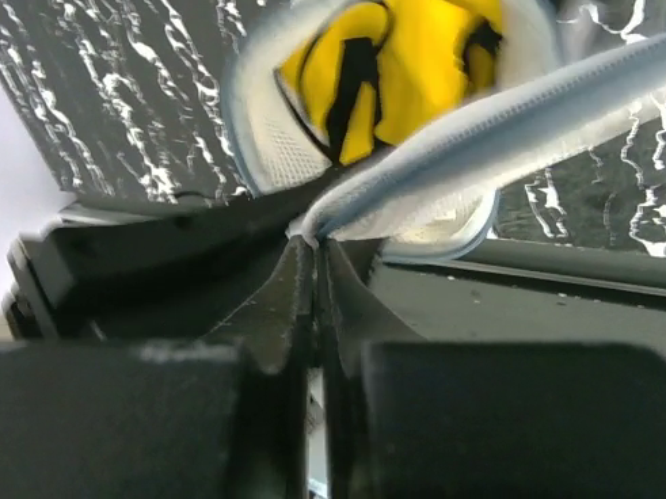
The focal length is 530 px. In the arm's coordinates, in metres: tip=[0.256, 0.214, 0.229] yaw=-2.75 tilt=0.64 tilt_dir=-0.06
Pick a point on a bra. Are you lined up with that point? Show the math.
Bra: pixel (426, 52)
Spot straight below the gripper: (366, 198)
Gap right in the image: about -0.043 m (measured in the arm's xy plane; from this camera angle, the point appears right of the landing spot)
Gap up in the image: about -0.006 m (measured in the arm's xy plane; from this camera angle, the point appears above the landing spot)
Image right, in the arm's axes = (cos(yaw), sin(yaw)) = (cos(-2.75), sin(-2.75)) = (-0.924, -0.382)
Image up, in the arm's axes = (-sin(yaw), cos(yaw)) = (0.382, -0.924)
Move = gap right * image right + gap up * image up = -0.043 * (-0.924, -0.382) + (-0.006) * (0.382, -0.924) = (0.037, 0.022) m
Target = tip + move = (0.256, 0.214) + (0.037, 0.022) = (0.293, 0.236) m
Length of the move = sqrt(0.037^2 + 0.022^2) = 0.043 m
Lined up (within 0.02 m)? 0.043 >= 0.02, so no
